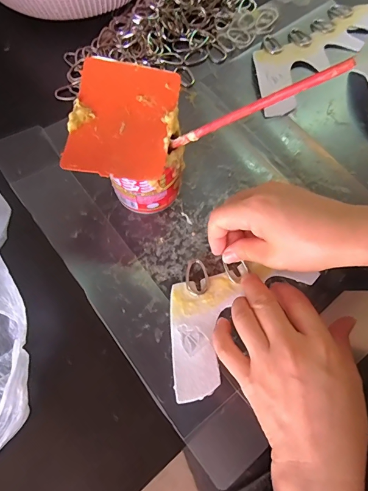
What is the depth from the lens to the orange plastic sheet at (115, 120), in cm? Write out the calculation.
Edge pixels: (130, 63), (107, 177)
Real span parallel to the image plane ≈ 9.2 cm
Span in the image = √((130 - 107)² + (177 - 63)²) = 116 px
Focal length ≈ 350 px
Distance from the camera = focal length · real span / span in the image = 350 · 9.2 / 116 = 27.8 cm
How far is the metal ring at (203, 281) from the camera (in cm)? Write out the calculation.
Edge pixels: (196, 259), (197, 296)
Real span parallel to the image plane ≈ 3.3 cm
Span in the image = √((197 - 196)² + (296 - 259)²) = 37 px
Distance from the camera = focal length · real span / span in the image = 350 · 3.3 / 37 = 31.2 cm
